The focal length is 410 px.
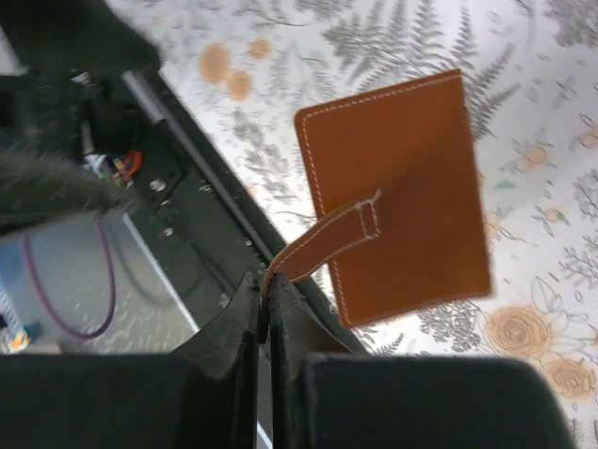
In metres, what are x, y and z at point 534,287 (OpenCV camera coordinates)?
(0.166, 0.045, 0.297)

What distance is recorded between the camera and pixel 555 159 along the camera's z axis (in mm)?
284

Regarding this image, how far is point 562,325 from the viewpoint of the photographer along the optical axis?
0.956 feet

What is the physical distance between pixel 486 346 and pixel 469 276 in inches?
6.03

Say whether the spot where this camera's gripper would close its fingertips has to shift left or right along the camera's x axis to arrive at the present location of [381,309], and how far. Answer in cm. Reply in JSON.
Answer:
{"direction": "right", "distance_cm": 5.0}

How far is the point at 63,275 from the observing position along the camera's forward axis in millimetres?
565

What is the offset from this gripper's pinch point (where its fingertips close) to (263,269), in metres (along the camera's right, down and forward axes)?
(-0.024, 0.025, 0.252)

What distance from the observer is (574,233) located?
283mm

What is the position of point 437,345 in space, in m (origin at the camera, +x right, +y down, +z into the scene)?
(0.110, 0.097, 0.331)

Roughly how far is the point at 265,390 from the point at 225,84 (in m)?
0.368

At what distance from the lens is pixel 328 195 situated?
174mm

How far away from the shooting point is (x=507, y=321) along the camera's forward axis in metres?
0.307

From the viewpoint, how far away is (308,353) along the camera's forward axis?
0.080 metres

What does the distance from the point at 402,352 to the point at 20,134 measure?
382 millimetres

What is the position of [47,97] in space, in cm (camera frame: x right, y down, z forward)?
(-22.6, -11.4, 34.5)

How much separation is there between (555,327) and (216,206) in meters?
0.307

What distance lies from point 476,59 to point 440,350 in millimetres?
221

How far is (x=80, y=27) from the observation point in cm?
18.5

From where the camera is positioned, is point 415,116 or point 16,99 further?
point 16,99

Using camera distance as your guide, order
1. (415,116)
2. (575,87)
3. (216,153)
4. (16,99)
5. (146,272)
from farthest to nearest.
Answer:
(146,272) > (216,153) > (16,99) > (575,87) > (415,116)

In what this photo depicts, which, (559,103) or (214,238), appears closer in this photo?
(559,103)

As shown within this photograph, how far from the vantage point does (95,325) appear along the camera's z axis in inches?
21.22

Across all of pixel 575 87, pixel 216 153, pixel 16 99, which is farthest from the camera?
pixel 216 153

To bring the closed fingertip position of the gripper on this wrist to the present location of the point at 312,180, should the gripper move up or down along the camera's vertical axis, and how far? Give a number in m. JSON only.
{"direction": "up", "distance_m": 0.039}

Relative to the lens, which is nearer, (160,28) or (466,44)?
(466,44)

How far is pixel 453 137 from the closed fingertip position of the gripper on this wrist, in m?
0.101

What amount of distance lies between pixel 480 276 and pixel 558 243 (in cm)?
13.2
